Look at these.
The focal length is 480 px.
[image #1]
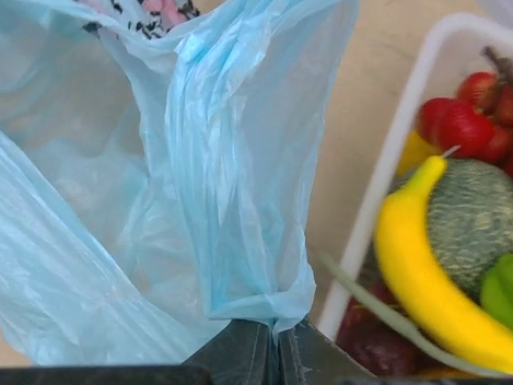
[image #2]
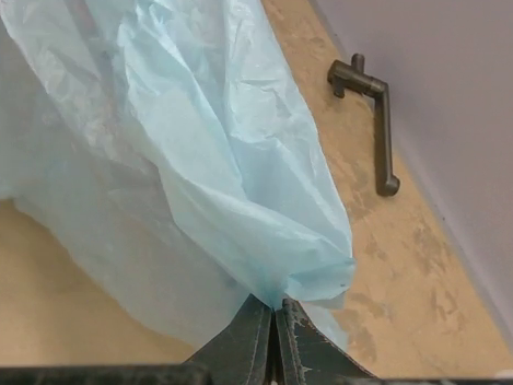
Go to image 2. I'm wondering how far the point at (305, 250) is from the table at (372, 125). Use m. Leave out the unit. 0.567
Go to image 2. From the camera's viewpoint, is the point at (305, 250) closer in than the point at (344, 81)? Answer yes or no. yes
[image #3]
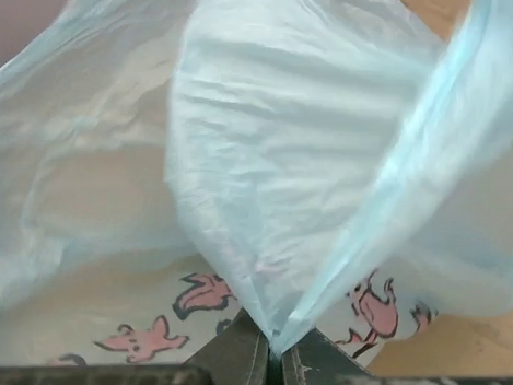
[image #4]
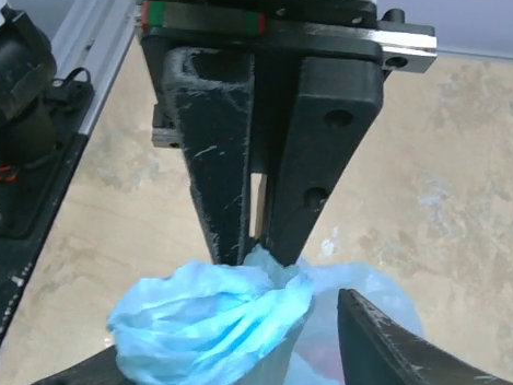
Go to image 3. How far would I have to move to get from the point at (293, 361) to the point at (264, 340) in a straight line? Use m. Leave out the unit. 0.012
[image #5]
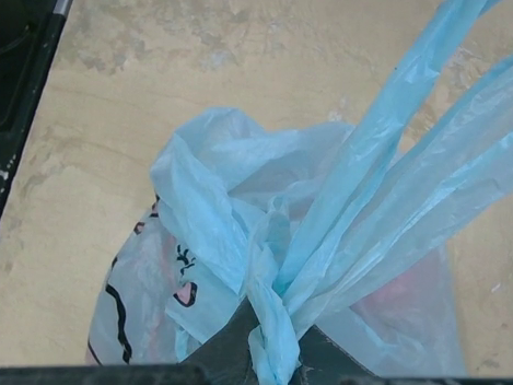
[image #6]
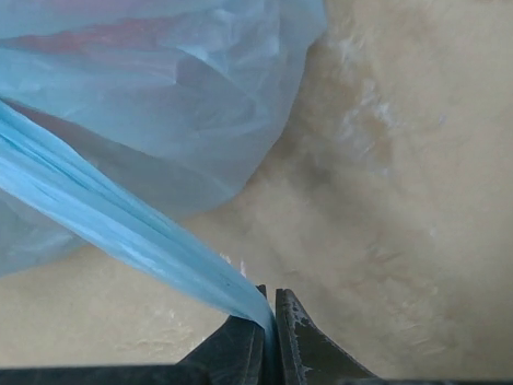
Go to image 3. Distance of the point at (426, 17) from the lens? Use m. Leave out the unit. 0.688
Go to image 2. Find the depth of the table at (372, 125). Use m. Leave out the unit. 0.662
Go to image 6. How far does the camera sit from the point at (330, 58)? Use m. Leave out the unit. 0.196
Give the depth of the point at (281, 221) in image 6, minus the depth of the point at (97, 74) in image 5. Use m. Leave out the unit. -0.234
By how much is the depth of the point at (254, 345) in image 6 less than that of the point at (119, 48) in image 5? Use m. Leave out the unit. 0.350
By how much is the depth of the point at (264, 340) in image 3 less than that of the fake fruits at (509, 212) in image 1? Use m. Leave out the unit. 0.205
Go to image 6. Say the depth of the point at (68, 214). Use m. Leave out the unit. 0.113
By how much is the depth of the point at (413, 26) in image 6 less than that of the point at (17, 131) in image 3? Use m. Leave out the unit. 0.038
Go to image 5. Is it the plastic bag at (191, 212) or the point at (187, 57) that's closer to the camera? plastic bag at (191, 212)
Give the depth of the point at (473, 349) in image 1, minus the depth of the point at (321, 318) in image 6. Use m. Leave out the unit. 0.059
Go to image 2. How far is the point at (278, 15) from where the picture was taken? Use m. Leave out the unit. 0.725
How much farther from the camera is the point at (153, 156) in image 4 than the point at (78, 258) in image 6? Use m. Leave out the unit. 0.284
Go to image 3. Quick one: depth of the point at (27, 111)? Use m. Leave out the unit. 0.227
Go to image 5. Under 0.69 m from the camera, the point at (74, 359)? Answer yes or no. yes
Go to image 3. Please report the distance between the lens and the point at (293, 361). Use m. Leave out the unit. 0.085
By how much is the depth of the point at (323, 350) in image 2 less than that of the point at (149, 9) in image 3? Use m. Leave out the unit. 0.137
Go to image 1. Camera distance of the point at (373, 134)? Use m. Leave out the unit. 0.435
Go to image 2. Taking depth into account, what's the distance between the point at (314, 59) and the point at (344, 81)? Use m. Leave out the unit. 0.061
